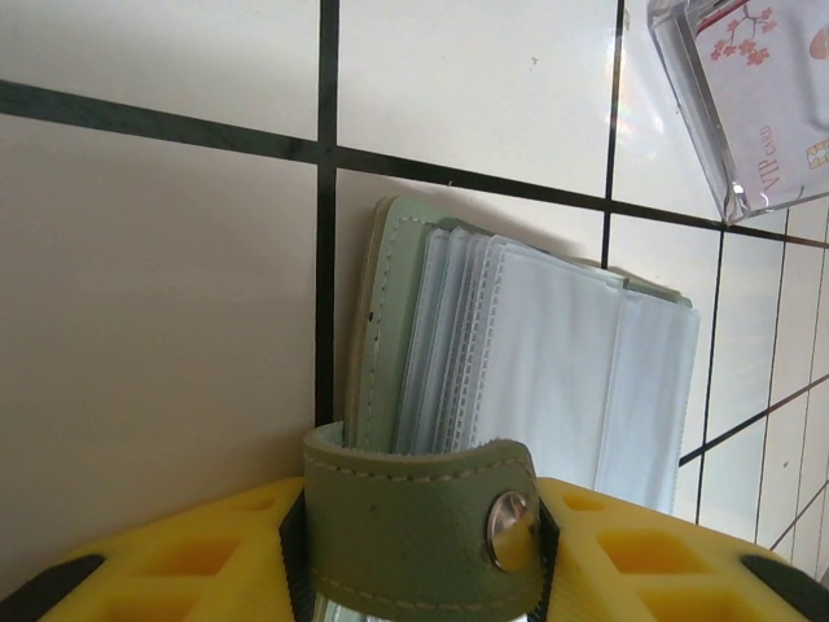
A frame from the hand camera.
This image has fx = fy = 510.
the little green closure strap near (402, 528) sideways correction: 0.1 inches to the left.
